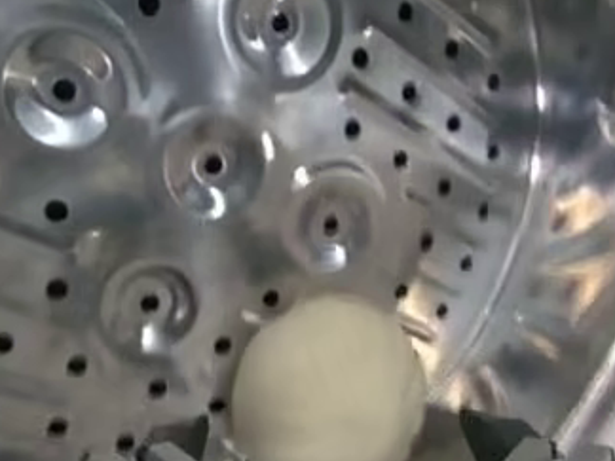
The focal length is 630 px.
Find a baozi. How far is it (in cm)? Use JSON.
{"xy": [325, 387], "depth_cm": 23.0}
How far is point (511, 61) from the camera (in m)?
0.250
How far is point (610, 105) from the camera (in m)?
0.230
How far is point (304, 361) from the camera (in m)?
0.208
